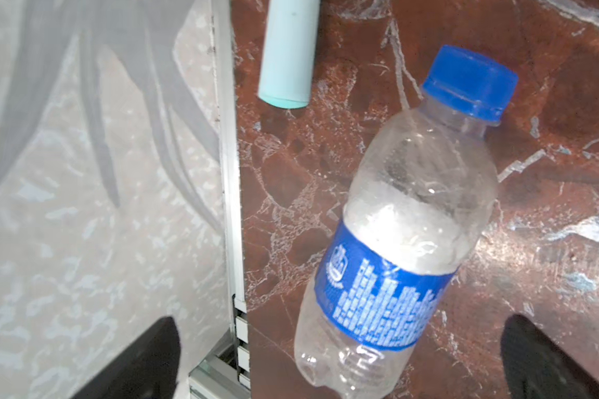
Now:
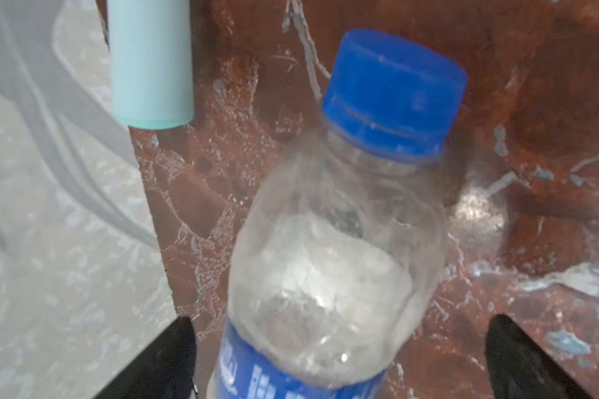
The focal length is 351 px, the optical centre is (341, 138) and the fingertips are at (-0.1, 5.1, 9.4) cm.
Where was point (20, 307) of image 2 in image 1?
[119, 259]
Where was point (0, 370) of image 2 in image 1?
[98, 309]
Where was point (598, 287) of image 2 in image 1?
out of view
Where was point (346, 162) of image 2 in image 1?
[438, 123]
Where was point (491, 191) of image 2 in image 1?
[526, 164]
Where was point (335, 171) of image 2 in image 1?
[430, 129]
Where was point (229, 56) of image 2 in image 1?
[335, 63]
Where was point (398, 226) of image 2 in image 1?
[470, 170]
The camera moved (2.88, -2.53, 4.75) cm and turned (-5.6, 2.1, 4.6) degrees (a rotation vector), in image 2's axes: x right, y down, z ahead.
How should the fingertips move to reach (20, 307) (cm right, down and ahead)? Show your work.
Same point in image 1: (119, 259)
Lens distortion: small
With the camera's turn undone = (119, 259) rotated by (5.6, -2.1, -4.6) degrees = (117, 242)
Shift in x = 117 - 20 = 97 px
Pixels from centre = 117 - 341 = -224 px
Depth = (focal length × move right - pixels from centre × move ahead) / shift = (351 × 2.88 - (-224) × 4.75) / 97 = (1010.88 - (-1064)) / 97 = 2074.88 / 97 = 21.4 cm
Right of the camera ≈ -19.7 cm
Down from the camera ≈ 9.7 cm
Offset = (right, down, depth) - fingertips = (-19.7, 9.7, 21.4) - (-0.1, 5.1, 9.4) = (-19.6, 4.6, 12.0) cm
If I closed now, would that point be between the fingertips? no
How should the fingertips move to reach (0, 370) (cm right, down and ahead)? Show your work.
Same point in image 1: (98, 309)
Lens distortion: small
With the camera's turn undone = (98, 309) rotated by (5.6, -2.1, -4.6) degrees = (103, 291)
Shift in x = 103 - 0 = 103 px
Pixels from centre = 103 - 341 = -238 px
Depth = (focal length × move right - pixels from centre × move ahead) / shift = (351 × 2.88 - (-238) × 4.75) / 103 = (1010.88 - (-1130.5)) / 103 = 2141.38 / 103 = 20.8 cm
Right of the camera ≈ -20.3 cm
Down from the camera ≈ 12.9 cm
Offset = (right, down, depth) - fingertips = (-20.3, 12.9, 20.8) - (-0.1, 5.1, 9.4) = (-20.2, 7.8, 11.4) cm
If I closed now, would that point be between the fingertips? no
